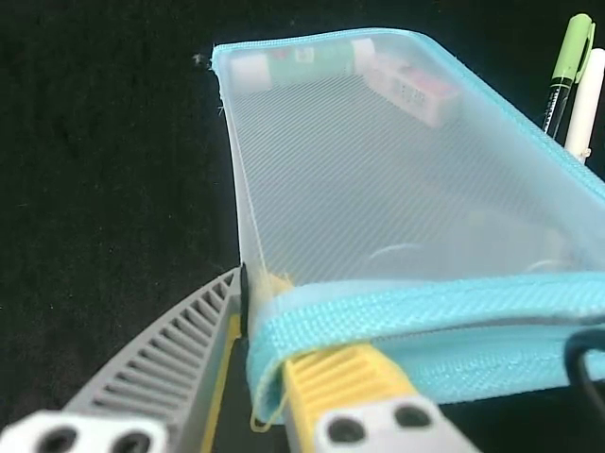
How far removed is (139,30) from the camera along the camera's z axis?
0.931 feet

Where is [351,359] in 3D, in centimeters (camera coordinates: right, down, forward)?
(1.3, 3.0, 9.4)

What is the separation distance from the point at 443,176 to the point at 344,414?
0.15 m

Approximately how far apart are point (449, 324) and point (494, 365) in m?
0.03

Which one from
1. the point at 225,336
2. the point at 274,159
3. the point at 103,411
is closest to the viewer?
the point at 103,411

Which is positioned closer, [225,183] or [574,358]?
[574,358]

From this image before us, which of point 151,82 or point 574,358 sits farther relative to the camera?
point 151,82

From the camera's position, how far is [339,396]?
0.278 ft

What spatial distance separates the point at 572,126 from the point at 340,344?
248mm

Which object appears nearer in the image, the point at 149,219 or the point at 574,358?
the point at 574,358

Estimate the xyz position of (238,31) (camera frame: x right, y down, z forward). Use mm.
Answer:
(-35, -124, 282)

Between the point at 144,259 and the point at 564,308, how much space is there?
0.768 feet

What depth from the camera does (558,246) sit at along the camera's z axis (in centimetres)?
16.6

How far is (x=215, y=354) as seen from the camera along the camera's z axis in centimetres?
10.2

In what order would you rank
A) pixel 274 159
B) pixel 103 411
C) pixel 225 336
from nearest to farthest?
pixel 103 411, pixel 225 336, pixel 274 159

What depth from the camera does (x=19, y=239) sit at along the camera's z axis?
28.0 cm

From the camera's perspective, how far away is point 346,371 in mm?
91

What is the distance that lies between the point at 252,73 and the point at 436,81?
0.10 m

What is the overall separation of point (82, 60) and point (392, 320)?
0.906ft

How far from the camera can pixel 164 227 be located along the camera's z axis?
27.7 centimetres

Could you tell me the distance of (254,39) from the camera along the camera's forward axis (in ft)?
0.92

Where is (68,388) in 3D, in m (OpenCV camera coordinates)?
(-0.143, 0.107, 0.276)

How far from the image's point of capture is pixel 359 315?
0.10 meters
